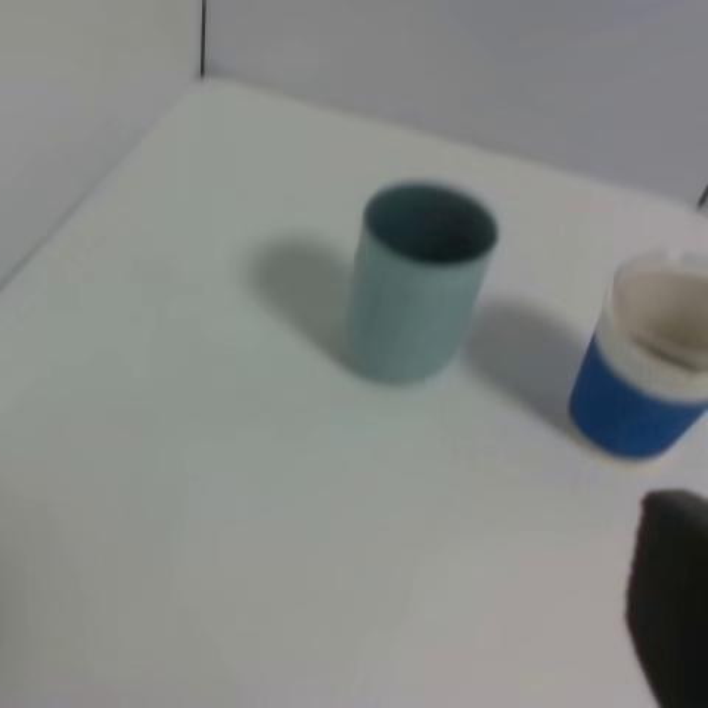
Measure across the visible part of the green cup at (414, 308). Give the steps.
Actual size: about 9.9 cm
Endpoints: (400, 383), (438, 187)
Size in the image = sqrt((438 - 400)^2 + (383 - 187)^2) = 200 px
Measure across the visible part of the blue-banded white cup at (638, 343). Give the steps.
Actual size: about 9.5 cm
Endpoints: (638, 257), (638, 457)
Size in the image = 457 - 257 = 200 px
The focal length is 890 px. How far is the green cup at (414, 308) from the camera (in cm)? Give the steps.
Depth = focal length * actual size / size in the image = 890 * 9.9 / 200 = 44.1 cm
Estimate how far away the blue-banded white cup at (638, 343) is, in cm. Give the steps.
Depth = focal length * actual size / size in the image = 890 * 9.5 / 200 = 42.3 cm
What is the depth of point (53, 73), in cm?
48.2
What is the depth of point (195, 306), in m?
0.496
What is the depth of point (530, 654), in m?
0.107
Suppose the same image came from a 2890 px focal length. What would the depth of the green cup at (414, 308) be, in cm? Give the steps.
Depth = focal length * actual size / size in the image = 2890 * 9.9 / 200 = 143.1 cm
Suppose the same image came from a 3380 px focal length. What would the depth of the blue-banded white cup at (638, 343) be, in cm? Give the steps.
Depth = focal length * actual size / size in the image = 3380 * 9.5 / 200 = 160.6 cm
